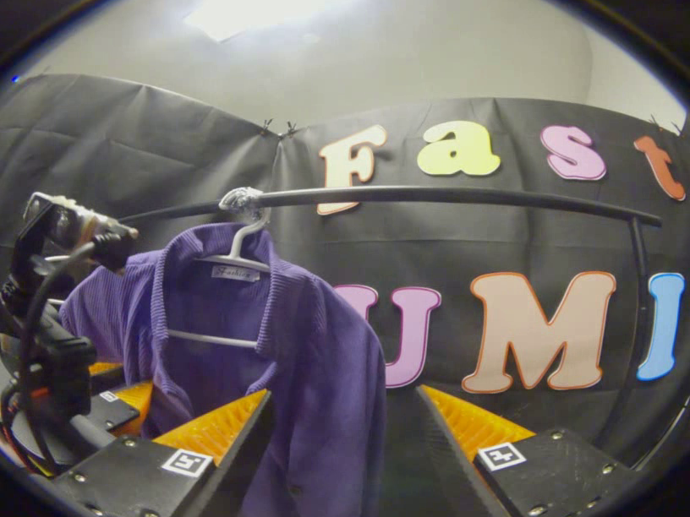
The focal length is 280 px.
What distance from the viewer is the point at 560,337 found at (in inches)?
15.98

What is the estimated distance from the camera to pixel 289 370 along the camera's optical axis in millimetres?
263

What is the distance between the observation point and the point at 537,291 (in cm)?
46.4

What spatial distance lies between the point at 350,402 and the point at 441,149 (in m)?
0.79

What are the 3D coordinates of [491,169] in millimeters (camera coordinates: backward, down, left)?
(-628, -288, -401)

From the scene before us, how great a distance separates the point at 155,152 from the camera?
0.69 metres

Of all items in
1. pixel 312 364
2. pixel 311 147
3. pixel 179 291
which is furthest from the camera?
pixel 311 147

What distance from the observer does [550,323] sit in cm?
42.5

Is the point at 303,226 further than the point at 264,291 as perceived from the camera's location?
Yes

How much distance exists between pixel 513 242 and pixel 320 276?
0.55 meters

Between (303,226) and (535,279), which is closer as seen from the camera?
(535,279)

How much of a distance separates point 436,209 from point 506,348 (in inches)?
16.56

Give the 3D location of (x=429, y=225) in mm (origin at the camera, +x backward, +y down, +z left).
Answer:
(-663, -100, -217)

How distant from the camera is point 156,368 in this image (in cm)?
19.3

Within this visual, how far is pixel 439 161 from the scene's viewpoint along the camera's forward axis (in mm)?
723

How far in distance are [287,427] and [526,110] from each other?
3.678 feet

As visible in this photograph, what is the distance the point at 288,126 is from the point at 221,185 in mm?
616

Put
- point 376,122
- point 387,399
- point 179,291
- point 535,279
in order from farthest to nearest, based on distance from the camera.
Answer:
point 376,122 → point 387,399 → point 535,279 → point 179,291

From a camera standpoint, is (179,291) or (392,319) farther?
(392,319)

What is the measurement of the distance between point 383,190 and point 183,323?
26.1cm

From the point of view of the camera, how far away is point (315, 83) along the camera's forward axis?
40.92 inches

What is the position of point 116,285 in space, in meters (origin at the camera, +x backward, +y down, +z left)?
(-0.203, 0.024, 0.237)

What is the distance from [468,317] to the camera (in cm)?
53.5
